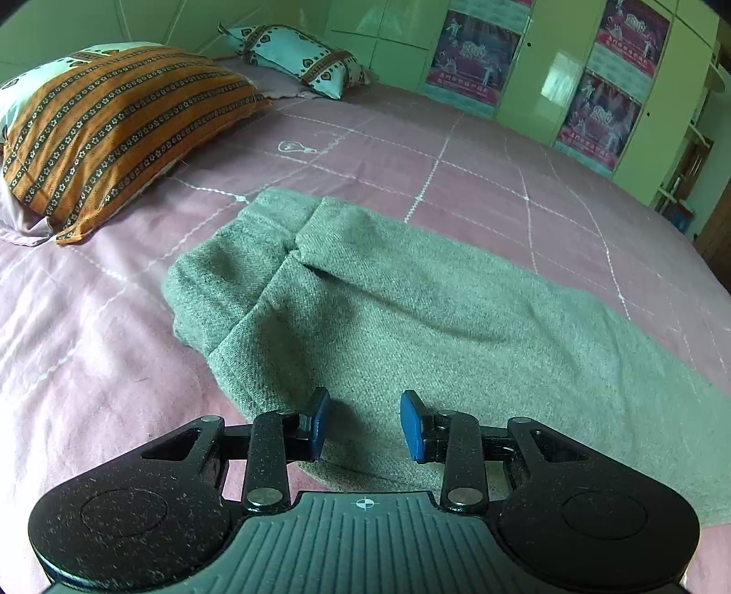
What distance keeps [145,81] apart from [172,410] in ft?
1.134

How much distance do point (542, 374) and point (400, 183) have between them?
0.943 feet

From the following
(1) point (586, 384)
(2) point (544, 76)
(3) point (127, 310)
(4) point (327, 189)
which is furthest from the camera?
(2) point (544, 76)

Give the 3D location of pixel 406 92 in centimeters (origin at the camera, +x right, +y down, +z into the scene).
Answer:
(14.0, -79.1, 100.5)

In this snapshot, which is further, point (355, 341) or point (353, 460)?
point (355, 341)

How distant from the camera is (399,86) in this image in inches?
57.31

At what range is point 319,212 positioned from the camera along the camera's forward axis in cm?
22.1

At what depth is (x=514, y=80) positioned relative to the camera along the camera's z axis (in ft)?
4.155

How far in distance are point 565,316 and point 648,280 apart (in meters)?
0.334

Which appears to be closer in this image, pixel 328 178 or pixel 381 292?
pixel 381 292

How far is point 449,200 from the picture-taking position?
390 millimetres

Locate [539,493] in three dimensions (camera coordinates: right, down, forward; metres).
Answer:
(0.036, 0.036, 0.058)

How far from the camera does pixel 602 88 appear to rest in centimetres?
111.1

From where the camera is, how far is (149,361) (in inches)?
6.11

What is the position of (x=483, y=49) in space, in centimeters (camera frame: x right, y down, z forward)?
(56.8, -130.2, 120.7)

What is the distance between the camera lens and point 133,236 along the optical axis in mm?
226

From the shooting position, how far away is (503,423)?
0.565 ft

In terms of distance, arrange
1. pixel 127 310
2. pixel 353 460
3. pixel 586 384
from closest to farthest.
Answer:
pixel 353 460 < pixel 127 310 < pixel 586 384

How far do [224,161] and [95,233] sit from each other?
18.1cm

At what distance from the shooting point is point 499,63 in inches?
48.49

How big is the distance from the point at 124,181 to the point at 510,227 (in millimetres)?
422

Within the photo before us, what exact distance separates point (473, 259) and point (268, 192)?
0.543 feet

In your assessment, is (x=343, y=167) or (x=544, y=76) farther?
(x=544, y=76)
